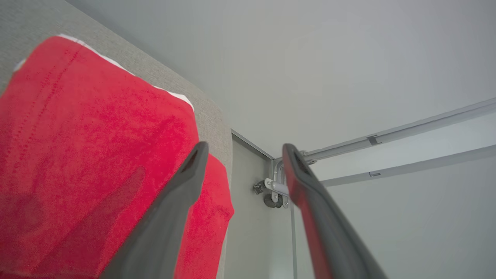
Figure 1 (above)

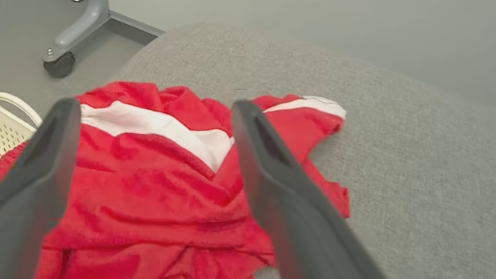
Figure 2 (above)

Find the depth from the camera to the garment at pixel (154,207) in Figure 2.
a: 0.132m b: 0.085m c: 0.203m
c: 0.203m
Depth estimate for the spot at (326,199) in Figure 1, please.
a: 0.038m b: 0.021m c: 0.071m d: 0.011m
c: 0.071m
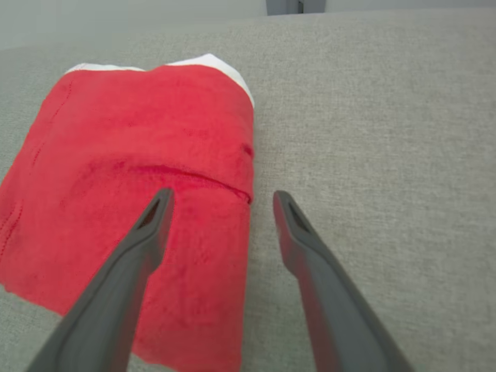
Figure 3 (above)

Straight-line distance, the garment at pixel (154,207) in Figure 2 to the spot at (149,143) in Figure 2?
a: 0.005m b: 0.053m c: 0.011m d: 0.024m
b: 0.053m
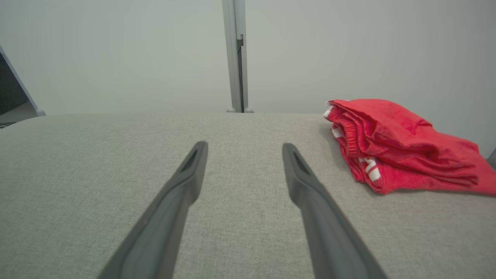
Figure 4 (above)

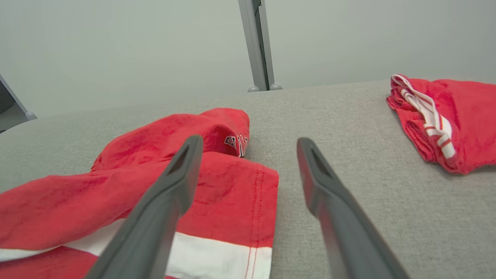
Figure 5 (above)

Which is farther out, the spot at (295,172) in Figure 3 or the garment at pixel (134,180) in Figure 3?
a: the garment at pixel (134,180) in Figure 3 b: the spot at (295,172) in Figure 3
b: the spot at (295,172) in Figure 3
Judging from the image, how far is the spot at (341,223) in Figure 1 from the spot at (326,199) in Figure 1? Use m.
0.010m.
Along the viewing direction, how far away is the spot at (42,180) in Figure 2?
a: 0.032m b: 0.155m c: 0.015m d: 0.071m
d: 0.071m
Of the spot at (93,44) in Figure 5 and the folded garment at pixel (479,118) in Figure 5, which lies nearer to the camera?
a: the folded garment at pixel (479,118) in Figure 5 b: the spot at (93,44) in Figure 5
a: the folded garment at pixel (479,118) in Figure 5
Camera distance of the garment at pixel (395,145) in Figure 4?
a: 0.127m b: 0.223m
b: 0.223m
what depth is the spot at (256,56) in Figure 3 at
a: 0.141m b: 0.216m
b: 0.216m
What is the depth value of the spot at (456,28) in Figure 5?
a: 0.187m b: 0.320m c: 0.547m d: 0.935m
c: 0.547m
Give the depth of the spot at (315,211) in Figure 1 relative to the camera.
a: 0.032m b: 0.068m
b: 0.068m
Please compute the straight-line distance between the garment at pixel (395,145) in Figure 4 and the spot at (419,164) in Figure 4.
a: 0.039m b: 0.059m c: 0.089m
a: 0.039m
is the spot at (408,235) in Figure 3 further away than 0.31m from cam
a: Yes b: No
b: No
